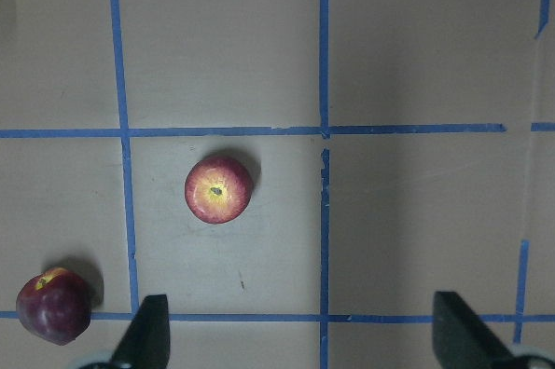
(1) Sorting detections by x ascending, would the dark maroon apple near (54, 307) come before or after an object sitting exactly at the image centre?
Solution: Before.
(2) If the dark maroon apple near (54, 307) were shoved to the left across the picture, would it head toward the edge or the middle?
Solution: The edge.
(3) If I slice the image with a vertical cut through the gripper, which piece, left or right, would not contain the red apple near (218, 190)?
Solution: Right.
